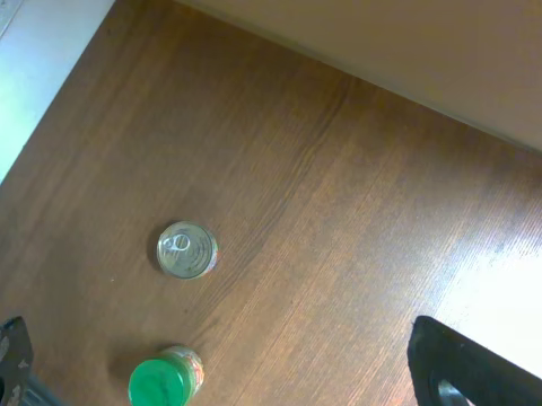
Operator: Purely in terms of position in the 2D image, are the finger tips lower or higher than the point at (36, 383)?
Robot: In the 2D image, the finger tips appear higher than the point at (36, 383).
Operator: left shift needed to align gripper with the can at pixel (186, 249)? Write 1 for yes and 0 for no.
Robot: 1
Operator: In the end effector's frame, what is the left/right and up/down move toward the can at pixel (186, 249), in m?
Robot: To center the can at pixel (186, 249) on the tool axis, the gripper moves 0.048 meters left and 0.182 meters down.
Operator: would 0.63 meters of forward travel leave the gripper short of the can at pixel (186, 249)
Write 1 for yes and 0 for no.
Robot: 0
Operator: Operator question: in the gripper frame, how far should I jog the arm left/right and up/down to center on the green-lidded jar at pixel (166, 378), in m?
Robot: Move the gripper 0.063 meters left and 0.270 meters down.
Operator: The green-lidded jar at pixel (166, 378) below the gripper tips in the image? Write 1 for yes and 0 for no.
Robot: 1.
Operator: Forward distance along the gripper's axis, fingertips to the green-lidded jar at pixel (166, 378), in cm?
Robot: Close to 21.1 centimeters.
